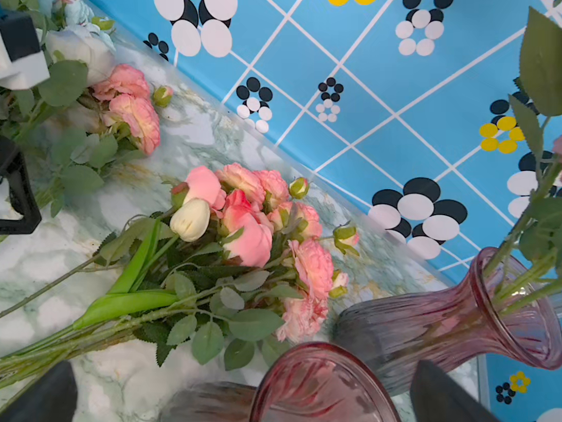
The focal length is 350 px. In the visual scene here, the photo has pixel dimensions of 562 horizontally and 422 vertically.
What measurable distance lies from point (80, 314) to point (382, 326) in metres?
0.325

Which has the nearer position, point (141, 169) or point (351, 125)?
point (141, 169)

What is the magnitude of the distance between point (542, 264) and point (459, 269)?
0.461m

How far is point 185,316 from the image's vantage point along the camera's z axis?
333 mm

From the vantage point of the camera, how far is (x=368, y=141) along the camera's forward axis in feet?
1.913

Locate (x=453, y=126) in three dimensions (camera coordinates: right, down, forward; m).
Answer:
(0.244, -0.116, 0.530)

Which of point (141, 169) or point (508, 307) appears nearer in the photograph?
point (508, 307)

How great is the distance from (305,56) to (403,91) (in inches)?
5.88

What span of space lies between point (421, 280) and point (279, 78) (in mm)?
405

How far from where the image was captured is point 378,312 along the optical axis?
17.17 inches

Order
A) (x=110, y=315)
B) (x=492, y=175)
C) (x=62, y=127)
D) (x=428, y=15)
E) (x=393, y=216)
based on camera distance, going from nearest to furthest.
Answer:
(x=110, y=315)
(x=62, y=127)
(x=428, y=15)
(x=492, y=175)
(x=393, y=216)

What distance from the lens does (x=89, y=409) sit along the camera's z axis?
0.298 meters

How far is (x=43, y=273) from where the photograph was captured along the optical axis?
0.320 meters

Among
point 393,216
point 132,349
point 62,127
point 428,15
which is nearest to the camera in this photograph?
point 132,349

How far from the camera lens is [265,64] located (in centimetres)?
54.1

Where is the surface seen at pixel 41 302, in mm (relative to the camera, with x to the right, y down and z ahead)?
(-229, 82, 308)

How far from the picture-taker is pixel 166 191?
44.3 cm

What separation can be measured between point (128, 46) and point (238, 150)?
0.244 meters

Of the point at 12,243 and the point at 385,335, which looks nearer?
the point at 12,243

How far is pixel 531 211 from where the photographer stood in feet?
0.932

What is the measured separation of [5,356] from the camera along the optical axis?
26.9 cm

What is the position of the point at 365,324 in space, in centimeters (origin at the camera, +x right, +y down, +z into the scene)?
(9.7, 12.4, 43.7)

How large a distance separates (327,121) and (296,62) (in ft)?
0.345
